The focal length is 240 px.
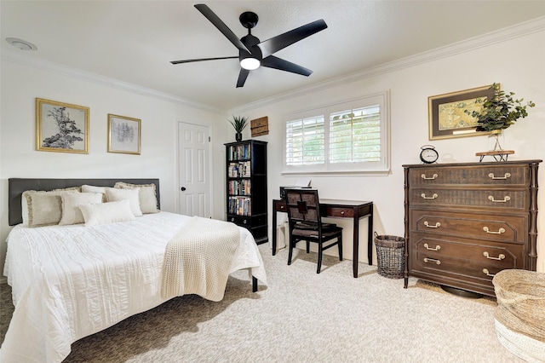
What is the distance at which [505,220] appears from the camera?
195 centimetres

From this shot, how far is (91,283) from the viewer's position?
136cm

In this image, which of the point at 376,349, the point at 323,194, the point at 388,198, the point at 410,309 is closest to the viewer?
the point at 376,349

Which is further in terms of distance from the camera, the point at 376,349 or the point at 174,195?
the point at 174,195

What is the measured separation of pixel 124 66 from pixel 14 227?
219 centimetres

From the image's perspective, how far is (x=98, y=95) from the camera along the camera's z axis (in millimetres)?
3256

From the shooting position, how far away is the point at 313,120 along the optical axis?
11.9ft

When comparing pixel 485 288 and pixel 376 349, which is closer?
pixel 376 349

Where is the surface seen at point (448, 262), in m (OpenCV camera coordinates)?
(1.60, 0.73, 2.19)

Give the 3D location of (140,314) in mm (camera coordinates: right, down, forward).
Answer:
(-1074, 1081, 1964)

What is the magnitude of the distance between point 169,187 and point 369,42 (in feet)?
11.4

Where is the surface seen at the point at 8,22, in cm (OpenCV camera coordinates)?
(-233, -140, 212)

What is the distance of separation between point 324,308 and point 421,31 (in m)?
2.70

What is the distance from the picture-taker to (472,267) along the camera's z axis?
208 cm

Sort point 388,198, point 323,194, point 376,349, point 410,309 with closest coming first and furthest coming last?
point 376,349, point 410,309, point 388,198, point 323,194

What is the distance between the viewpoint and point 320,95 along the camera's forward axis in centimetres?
357

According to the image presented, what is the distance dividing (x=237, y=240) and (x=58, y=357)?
125cm

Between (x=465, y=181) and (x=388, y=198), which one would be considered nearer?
(x=465, y=181)

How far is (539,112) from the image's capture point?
2.16 meters

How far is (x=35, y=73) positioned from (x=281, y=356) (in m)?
3.87

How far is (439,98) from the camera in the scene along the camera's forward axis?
2.62 metres

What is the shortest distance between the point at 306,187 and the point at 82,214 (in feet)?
9.08

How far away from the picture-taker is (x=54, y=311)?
46.8 inches
